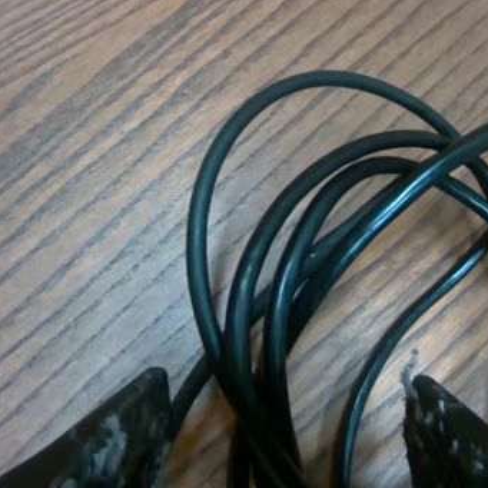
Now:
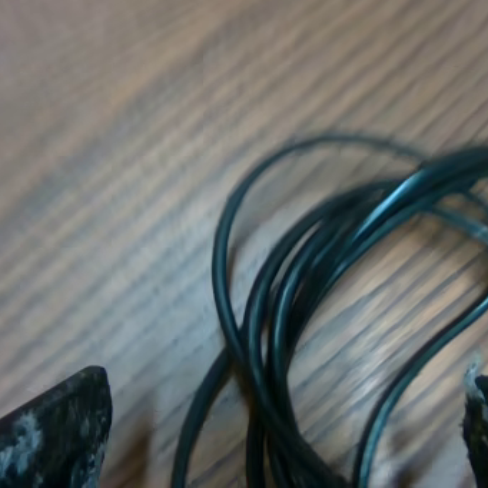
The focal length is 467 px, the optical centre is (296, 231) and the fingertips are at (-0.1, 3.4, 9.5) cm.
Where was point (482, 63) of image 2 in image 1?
[484, 27]
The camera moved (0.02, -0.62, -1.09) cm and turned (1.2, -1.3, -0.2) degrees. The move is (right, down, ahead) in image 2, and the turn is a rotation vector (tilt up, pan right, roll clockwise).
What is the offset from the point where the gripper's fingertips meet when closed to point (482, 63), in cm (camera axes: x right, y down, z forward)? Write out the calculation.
Match in image 1: (484, 27)
Lens distortion: small
Corrected for the turn = (484, 27) rotated by (-1.2, 1.3, 0.2) degrees = (495, 37)
Parallax in y = 37 − 63 = -26 px
Pixels from centre = 37 − 231 = -194 px
Depth = (focal length × move down − pixels from centre × move ahead) ÷ parallax = (467 × (-0.62) − (-194) × (-1.09)) ÷ (-26) = (-289.54 − 211.46) ÷ (-26) = -501 ÷ (-26) = 19.3 cm
Right of the camera = (x − centre x) × depth ÷ focal length = (482 − 296) × 19.3 ÷ 467 = 7.7 cm
Down from the camera = (y − centre y) × depth ÷ focal length = (63 − 231) × 19.3 ÷ 467 = -6.9 cm
From the fingertips = (right, down, depth) − fingertips = (7.7, -6.9, 19.3) − (-0.1, 3.4, 9.5) = (7.8, -10.3, 9.8) cm
If I closed now, would that point be between the fingertips? no
